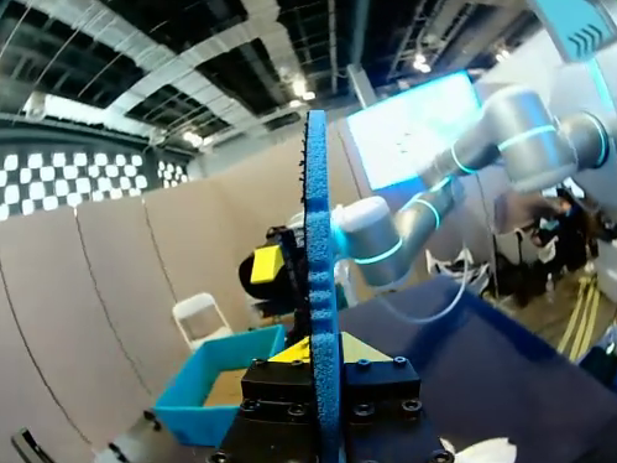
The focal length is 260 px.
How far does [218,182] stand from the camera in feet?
8.946

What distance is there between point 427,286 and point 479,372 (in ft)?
1.846

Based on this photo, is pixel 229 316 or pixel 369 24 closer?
pixel 229 316

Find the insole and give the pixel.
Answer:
[317,253]

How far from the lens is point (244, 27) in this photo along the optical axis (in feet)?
10.135

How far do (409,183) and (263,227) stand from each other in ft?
4.786

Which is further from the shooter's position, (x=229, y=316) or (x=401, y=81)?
(x=401, y=81)

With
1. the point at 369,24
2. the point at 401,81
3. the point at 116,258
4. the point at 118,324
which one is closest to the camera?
the point at 118,324

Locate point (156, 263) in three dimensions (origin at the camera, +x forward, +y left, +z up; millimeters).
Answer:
(2149, 1433, -288)

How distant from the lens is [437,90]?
4.929 ft

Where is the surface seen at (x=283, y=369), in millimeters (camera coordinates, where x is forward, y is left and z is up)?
(81, 9, -47)

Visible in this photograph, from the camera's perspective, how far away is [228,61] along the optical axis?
426.8 cm

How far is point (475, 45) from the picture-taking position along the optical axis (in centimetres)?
426.4

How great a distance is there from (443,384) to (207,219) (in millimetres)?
2625

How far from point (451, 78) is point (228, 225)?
2.510 meters

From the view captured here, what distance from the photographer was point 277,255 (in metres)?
0.240

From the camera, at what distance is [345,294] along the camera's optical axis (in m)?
1.865

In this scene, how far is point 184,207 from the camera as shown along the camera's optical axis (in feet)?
8.121
